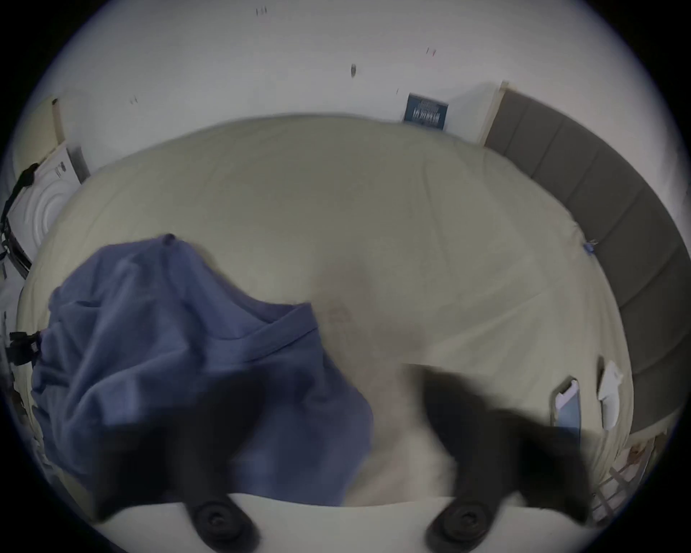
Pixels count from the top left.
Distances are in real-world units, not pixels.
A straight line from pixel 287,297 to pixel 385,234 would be 11.8 centimetres long.
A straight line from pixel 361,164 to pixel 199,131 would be 68.3 centimetres long.
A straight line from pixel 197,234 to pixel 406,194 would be 26.8 centimetres long.
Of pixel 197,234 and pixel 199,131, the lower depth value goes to pixel 197,234.
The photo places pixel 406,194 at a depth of 25.5 centimetres.
